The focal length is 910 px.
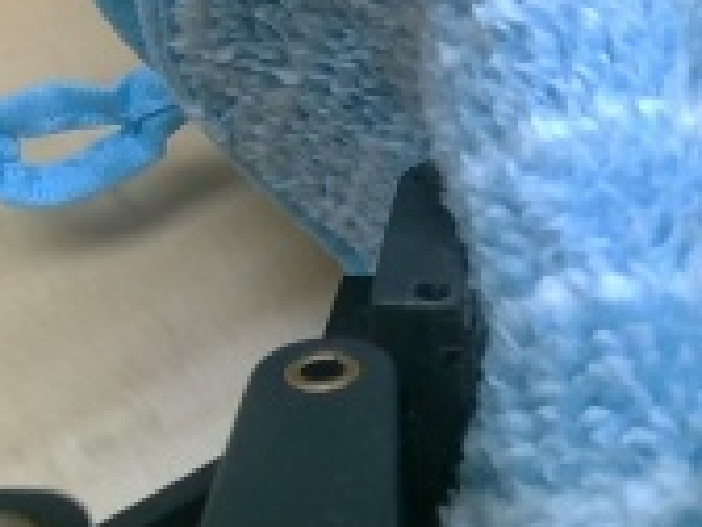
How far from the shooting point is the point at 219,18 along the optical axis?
0.10m

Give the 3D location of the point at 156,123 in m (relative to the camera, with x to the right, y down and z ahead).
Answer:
(-0.034, -0.025, 0.166)

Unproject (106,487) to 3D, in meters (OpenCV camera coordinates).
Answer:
(-0.038, 0.035, 0.155)

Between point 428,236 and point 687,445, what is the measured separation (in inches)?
1.20

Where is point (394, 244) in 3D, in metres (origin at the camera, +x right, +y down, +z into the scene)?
(0.004, -0.002, 0.085)

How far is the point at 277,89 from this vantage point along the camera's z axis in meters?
0.10

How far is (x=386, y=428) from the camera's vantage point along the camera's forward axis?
68mm

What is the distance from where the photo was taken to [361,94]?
0.10m

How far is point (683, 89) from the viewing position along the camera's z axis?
7.4 centimetres

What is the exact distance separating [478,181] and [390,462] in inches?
1.02

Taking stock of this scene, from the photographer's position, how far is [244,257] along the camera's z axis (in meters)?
0.17

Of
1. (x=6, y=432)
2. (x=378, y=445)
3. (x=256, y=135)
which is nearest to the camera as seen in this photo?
(x=378, y=445)

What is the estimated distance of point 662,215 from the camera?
73 mm

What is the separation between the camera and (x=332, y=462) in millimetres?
65

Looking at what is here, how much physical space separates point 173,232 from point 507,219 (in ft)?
0.35

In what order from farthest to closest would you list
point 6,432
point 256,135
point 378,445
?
point 6,432, point 256,135, point 378,445

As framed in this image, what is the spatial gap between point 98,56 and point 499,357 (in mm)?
140

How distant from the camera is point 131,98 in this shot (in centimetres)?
16.5

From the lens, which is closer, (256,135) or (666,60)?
(666,60)

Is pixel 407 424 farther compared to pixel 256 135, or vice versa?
pixel 256 135

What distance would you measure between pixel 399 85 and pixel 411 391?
0.107ft
